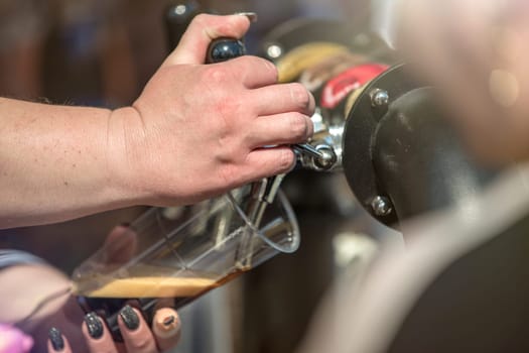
Question: So how far away from us is the black tap handle knob seen at x=225, y=49 in this picture? Roughly is fine. Say it as you would aloud.
Answer: Sixty-eight centimetres.

